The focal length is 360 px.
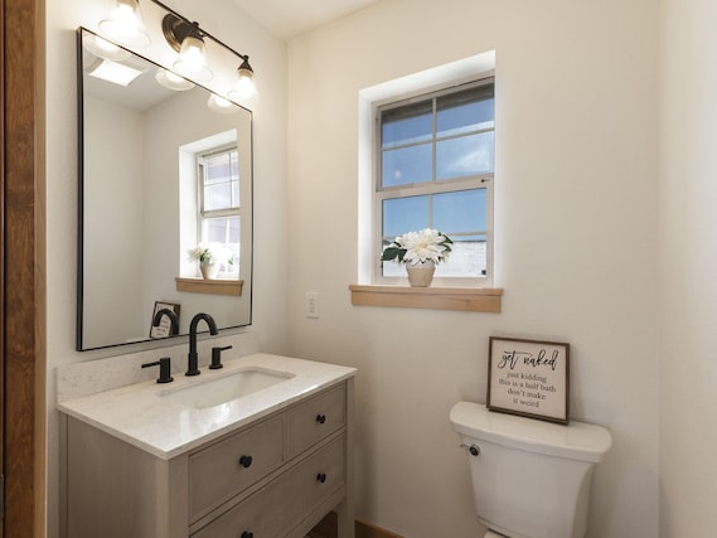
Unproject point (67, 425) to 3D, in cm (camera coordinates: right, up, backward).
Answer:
(-87, -47, -106)

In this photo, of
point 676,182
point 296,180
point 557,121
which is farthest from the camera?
point 296,180

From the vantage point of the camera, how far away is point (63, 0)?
1073 millimetres

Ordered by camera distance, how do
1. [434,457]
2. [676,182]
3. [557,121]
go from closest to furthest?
1. [676,182]
2. [557,121]
3. [434,457]

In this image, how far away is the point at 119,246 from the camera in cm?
122

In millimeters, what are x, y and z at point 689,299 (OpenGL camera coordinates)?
(791, -72, -859)

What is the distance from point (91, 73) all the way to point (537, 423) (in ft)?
6.12

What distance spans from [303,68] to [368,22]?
0.41 meters

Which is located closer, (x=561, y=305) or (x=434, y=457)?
(x=561, y=305)

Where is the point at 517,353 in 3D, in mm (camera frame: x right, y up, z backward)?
(586, -312, -1321)

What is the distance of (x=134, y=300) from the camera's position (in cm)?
126

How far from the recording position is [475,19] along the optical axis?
1.42 m

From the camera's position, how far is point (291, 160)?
1.91 meters

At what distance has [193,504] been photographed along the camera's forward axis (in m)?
0.87

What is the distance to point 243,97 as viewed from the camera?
159 centimetres

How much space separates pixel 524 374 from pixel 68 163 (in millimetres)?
1674

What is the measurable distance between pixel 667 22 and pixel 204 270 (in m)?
1.76

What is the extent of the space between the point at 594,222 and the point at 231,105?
1.52 m

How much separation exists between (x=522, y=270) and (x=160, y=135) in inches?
57.4

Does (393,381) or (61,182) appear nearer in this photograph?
(61,182)

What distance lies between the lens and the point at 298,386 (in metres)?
1.24

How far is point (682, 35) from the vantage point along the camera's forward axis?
91 centimetres
